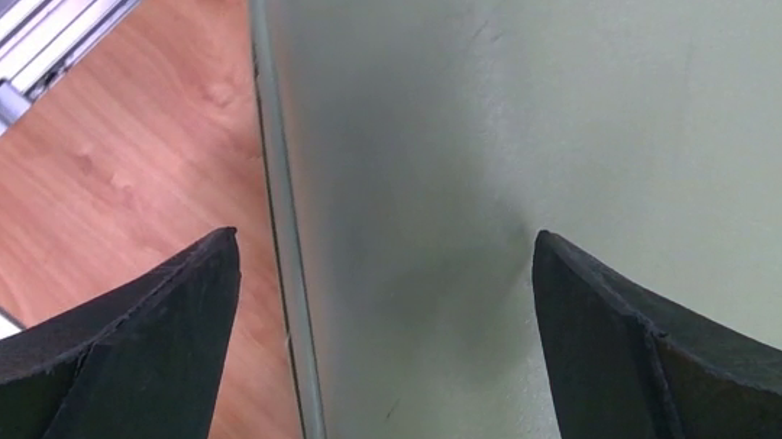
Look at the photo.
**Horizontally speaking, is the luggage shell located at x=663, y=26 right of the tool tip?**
Yes

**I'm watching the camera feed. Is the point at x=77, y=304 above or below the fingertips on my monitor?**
In the image, the point at x=77, y=304 is below the fingertips.

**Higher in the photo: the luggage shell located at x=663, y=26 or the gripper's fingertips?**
The luggage shell located at x=663, y=26 is higher in the photo.

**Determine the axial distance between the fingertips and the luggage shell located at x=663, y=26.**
7.0 cm more.

